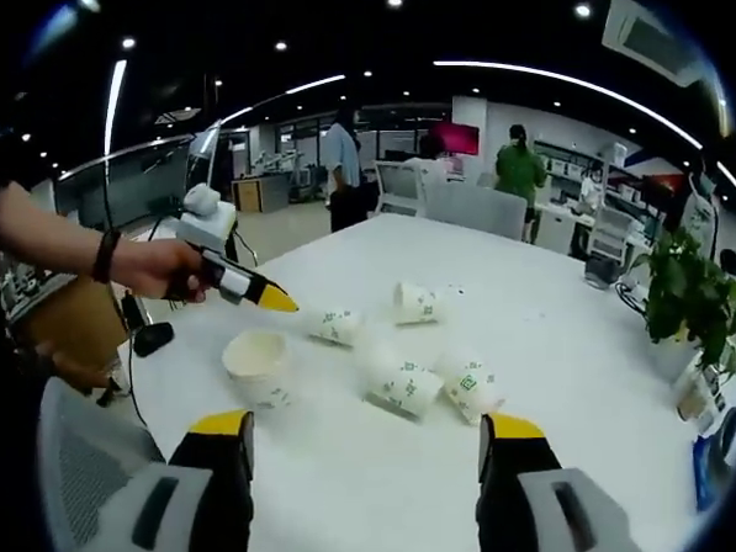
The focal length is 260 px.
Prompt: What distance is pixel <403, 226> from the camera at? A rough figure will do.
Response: Roughly 105 cm from the viewpoint.

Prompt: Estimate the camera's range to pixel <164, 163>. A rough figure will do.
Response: It's about 388 cm away.

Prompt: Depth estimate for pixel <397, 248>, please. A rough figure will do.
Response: Around 81 cm.

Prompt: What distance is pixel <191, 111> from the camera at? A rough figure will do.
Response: I'd estimate 334 cm.

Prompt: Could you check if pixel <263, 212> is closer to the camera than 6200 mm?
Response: Yes.

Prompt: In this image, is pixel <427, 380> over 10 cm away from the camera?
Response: Yes.

